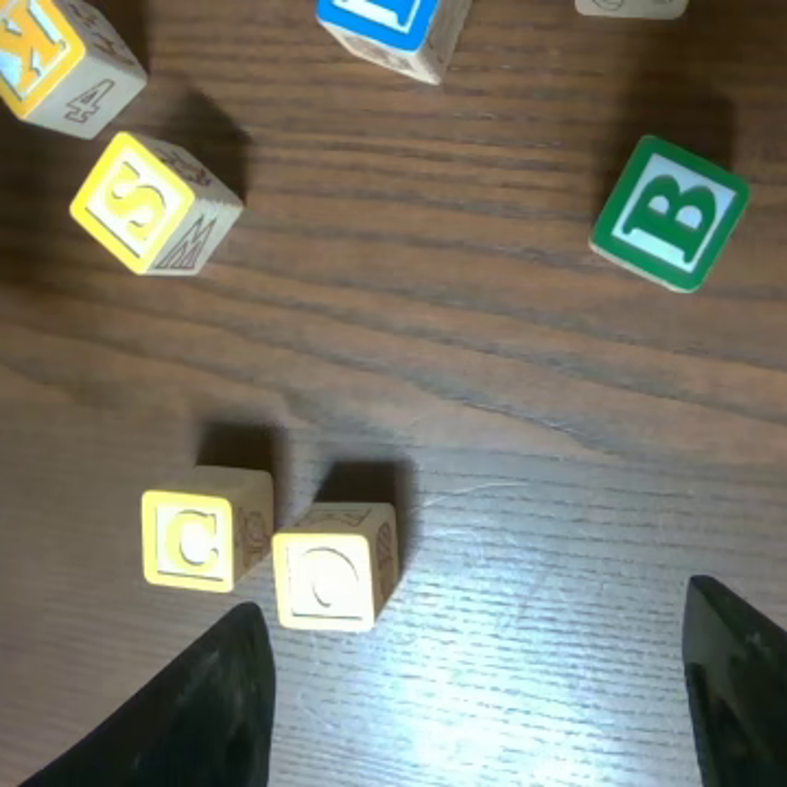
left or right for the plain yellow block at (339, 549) left
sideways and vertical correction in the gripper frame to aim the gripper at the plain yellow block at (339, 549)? 0.034 m left / 0.055 m down
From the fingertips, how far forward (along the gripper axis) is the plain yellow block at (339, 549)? around 0.094 m
